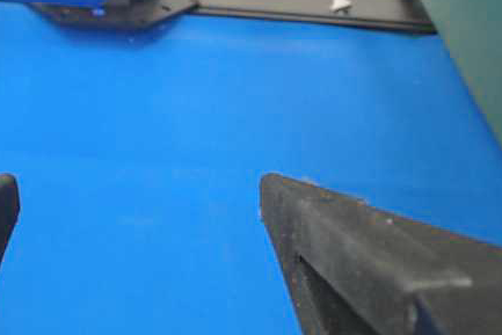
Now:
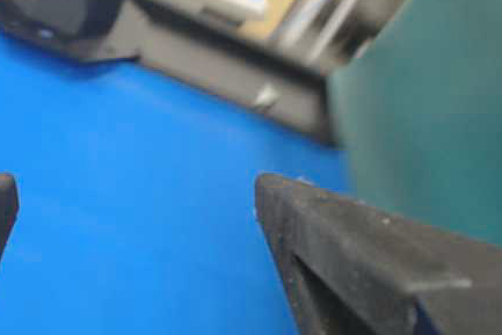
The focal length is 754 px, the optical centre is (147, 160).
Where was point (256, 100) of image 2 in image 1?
[331, 11]
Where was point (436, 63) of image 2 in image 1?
out of view
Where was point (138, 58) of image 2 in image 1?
[197, 7]
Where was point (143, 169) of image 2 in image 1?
[229, 113]
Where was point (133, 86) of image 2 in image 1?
[200, 35]
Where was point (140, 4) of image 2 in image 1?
out of view
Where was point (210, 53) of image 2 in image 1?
out of view
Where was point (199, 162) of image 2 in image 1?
[286, 90]
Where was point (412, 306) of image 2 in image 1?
on the gripper
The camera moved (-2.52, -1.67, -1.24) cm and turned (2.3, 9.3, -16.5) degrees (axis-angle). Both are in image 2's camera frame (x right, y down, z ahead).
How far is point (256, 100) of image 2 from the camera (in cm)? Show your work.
In image 1: (331, 11)
Lens distortion: small
With the camera's turn undone = (331, 11) rotated by (-2.3, -9.3, 16.5) degrees = (235, 85)
Shift in x = 235 − 256 = -21 px
Pixels from centre = 235 − 147 = 88 px
Depth = (focal length × move right − pixels from centre × move ahead) ÷ shift = (754 × (-2.52) − 88 × (-1.24)) ÷ (-21) = (-1900.08 − (-109.12)) ÷ (-21) = -1790.96 ÷ (-21) = 85.3 cm
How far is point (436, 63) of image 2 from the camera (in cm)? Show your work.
In image 1: out of view, so can't triangulate
Depth ≈ 79.0 cm
